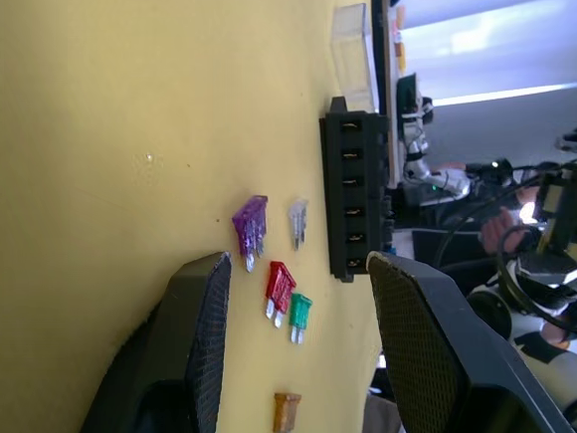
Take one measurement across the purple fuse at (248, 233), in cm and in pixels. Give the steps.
Actual size ≈ 2.3 cm
Opposite edges: (247, 270), (250, 198)
Size in the image = √((250 − 247)² + (270 − 198)²) = 72 px
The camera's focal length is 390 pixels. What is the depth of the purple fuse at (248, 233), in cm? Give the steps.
Depth = focal length × actual size / size in the image = 390 × 2.3 / 72 = 12.5 cm
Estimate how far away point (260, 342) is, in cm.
13.4
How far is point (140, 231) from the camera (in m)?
0.082
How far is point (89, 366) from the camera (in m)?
0.068
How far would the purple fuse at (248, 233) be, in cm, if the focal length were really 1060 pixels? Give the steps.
Depth = focal length × actual size / size in the image = 1060 × 2.3 / 72 = 33.9 cm
